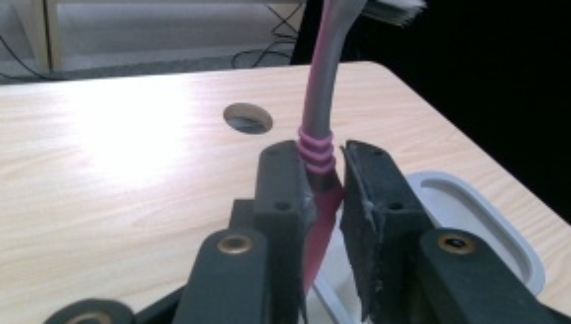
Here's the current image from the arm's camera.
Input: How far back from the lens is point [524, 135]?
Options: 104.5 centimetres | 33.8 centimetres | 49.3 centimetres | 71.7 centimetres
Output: 104.5 centimetres
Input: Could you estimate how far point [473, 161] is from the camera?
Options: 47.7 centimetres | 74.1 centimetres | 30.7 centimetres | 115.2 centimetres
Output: 47.7 centimetres
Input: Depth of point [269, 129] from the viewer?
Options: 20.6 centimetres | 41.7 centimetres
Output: 41.7 centimetres
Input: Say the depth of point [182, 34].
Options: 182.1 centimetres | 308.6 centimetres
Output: 182.1 centimetres
